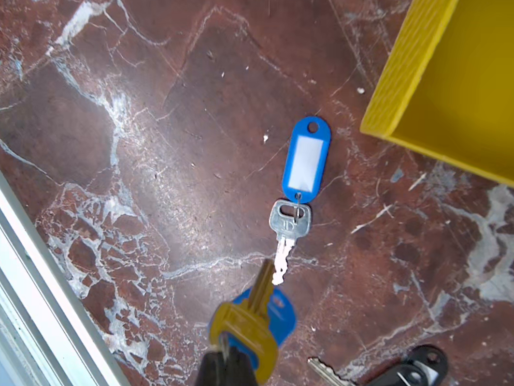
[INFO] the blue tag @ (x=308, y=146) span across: 0.9 in
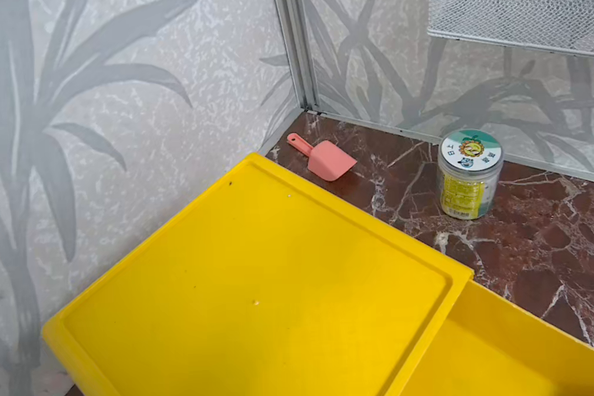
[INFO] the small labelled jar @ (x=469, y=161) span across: 3.0 in
